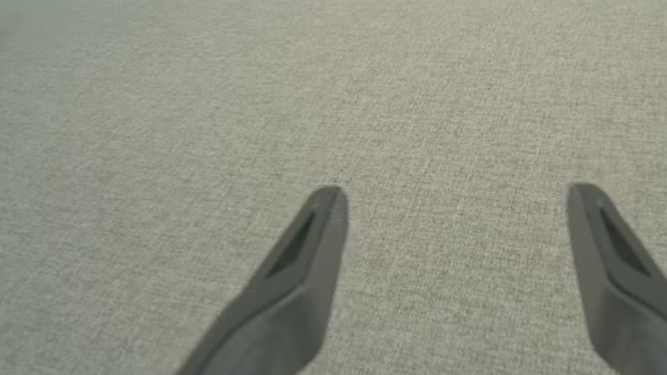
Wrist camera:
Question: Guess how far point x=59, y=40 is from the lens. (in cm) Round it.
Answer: 42cm or so.

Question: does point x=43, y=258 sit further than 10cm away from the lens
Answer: Yes

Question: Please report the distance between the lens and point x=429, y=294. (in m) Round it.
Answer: About 0.18m.

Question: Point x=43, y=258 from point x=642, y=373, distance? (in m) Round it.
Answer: Roughly 0.23m.

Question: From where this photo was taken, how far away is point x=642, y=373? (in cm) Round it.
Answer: 7cm, roughly.

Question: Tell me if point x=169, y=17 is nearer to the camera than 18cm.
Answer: No

